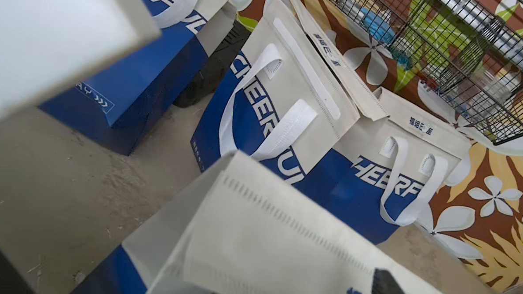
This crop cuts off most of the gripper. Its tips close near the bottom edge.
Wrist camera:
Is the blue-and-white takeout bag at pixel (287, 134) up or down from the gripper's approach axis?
down
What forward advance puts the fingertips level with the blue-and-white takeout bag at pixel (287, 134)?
20.9 centimeters
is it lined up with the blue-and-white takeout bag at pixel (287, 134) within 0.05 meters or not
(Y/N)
N
